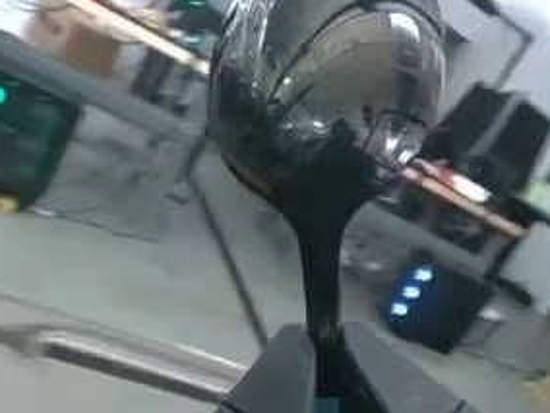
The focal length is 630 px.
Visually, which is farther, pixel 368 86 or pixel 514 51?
pixel 514 51

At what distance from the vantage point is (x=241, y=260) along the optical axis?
337.2cm

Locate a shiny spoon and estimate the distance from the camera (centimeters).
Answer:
(324, 63), 9.9 centimeters

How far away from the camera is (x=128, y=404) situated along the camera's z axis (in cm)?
28.6

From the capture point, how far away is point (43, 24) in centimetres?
285.8

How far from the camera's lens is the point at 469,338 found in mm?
4104

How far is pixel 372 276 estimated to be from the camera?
152.86 inches

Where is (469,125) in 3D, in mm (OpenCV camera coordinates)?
(1208, -500, 3939)

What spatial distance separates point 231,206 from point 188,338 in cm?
188.0

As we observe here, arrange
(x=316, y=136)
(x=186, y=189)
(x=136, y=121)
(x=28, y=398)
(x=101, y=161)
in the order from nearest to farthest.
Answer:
(x=316, y=136) < (x=28, y=398) < (x=136, y=121) < (x=101, y=161) < (x=186, y=189)

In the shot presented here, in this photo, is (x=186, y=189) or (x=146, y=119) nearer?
(x=146, y=119)

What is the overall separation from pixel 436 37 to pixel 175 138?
3.04m

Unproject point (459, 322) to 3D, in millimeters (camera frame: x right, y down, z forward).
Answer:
(1081, 684, 3644)

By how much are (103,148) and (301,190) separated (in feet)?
11.56

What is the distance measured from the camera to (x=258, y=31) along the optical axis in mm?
102

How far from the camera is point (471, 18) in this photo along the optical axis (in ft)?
13.45

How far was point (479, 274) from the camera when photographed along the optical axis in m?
3.68

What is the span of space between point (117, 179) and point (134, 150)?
186 mm
